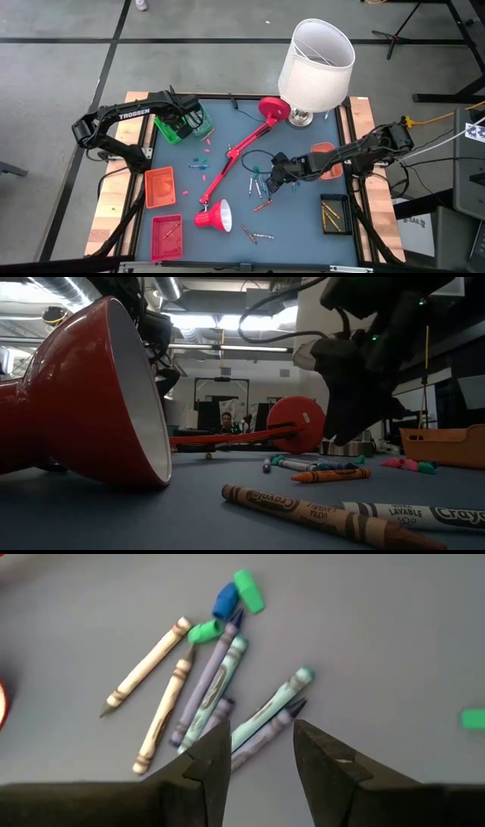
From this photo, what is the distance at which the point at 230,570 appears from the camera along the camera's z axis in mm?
152

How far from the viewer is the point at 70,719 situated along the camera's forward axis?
18.4cm

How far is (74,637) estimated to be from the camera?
18.7cm

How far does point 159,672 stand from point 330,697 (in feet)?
0.351

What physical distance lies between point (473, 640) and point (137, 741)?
19.4cm

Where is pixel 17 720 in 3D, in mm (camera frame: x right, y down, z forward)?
(-183, 26, 201)

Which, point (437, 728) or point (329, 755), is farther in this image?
point (437, 728)

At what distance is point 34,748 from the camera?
0.194 meters

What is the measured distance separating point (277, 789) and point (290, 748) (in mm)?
24

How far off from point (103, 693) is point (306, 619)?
0.146 meters

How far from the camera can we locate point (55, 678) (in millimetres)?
191

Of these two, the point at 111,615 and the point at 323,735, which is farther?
the point at 111,615

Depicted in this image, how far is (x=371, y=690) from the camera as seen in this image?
0.126 meters

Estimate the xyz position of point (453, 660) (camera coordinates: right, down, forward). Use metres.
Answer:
(0.101, -0.013, 0.116)

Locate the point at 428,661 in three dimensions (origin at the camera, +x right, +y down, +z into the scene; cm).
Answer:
(9.2, -1.3, 11.9)

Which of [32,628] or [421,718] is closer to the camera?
[421,718]

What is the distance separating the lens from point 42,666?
19.6cm

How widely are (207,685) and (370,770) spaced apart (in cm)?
10.2

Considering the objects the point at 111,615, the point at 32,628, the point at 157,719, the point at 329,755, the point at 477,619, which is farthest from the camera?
the point at 32,628

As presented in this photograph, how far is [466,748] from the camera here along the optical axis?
0.113 m

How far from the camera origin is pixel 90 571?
0.609ft

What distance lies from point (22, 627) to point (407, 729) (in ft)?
0.942

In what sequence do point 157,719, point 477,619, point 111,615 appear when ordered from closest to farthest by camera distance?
point 477,619
point 157,719
point 111,615
